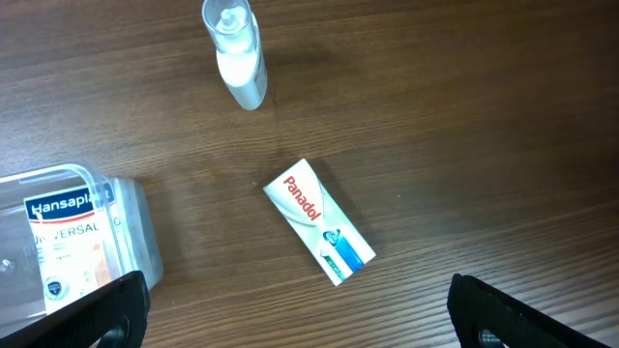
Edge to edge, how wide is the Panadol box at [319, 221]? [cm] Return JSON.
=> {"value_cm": 5}
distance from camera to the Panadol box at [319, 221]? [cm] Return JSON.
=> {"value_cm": 30}
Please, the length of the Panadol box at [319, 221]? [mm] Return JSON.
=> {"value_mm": 119}
